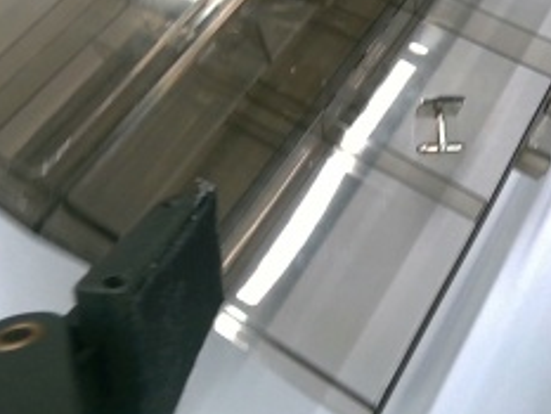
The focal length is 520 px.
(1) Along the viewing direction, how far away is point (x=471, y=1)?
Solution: That's 25.1 centimeters.
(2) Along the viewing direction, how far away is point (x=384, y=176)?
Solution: That's 22.2 centimeters.
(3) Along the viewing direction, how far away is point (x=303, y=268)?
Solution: That's 21.3 centimeters.
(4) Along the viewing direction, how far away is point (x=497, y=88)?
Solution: That's 22.7 centimeters.
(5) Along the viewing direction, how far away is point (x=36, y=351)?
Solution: That's 6.6 centimeters.
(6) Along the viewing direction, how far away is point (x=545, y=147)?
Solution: That's 16.5 centimeters.
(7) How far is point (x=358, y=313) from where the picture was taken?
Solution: Roughly 20.0 centimeters.
